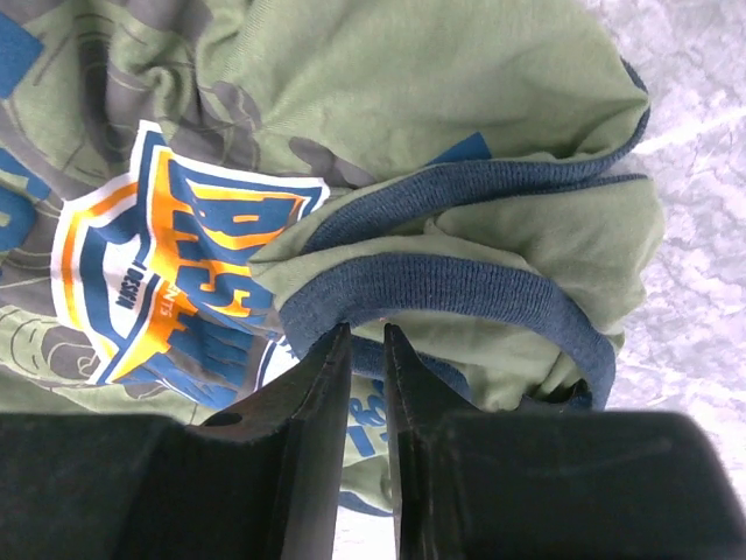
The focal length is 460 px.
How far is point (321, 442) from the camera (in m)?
0.084
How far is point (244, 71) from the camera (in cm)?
11.5
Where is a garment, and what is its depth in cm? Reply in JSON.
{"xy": [237, 177], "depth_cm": 12.8}
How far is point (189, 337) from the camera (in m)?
0.174
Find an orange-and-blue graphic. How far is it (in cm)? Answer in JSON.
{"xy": [141, 232], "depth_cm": 13.2}
